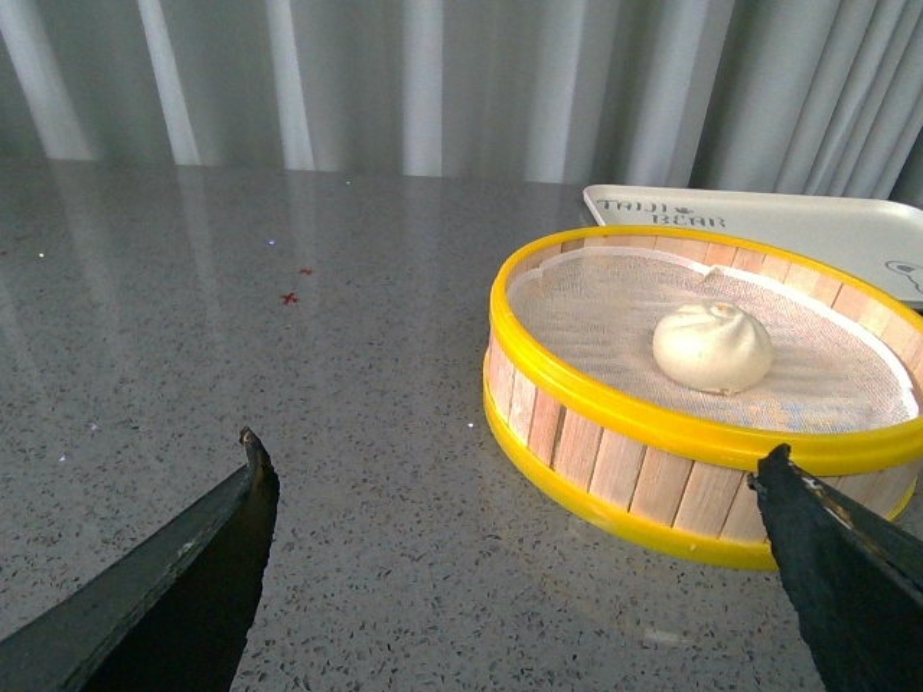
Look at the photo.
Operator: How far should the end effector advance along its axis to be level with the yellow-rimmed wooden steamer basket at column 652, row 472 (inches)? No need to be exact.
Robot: 4
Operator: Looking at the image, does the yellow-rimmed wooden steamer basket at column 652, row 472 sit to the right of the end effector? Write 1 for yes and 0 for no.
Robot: 1
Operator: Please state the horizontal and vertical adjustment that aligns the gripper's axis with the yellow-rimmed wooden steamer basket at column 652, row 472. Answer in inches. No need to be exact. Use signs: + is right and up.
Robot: 3, -3
